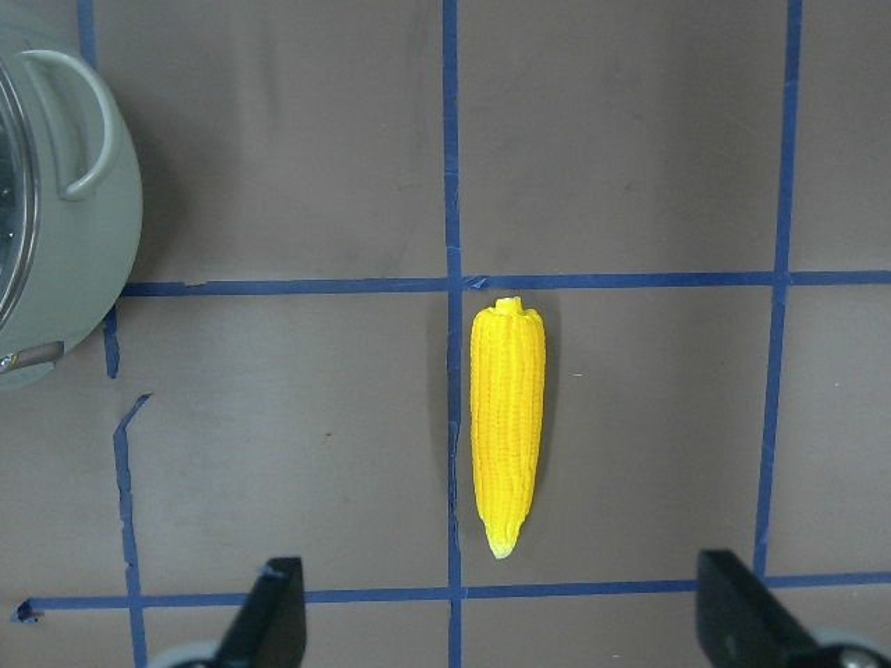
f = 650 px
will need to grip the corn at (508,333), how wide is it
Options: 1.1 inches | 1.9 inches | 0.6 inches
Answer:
1.9 inches
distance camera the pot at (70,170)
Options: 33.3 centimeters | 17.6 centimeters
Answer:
33.3 centimeters
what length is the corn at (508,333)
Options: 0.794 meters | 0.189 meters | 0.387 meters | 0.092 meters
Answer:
0.189 meters
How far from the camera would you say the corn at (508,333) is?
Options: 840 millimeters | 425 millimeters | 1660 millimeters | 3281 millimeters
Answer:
425 millimeters
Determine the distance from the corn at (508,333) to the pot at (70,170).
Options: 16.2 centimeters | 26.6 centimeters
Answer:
26.6 centimeters
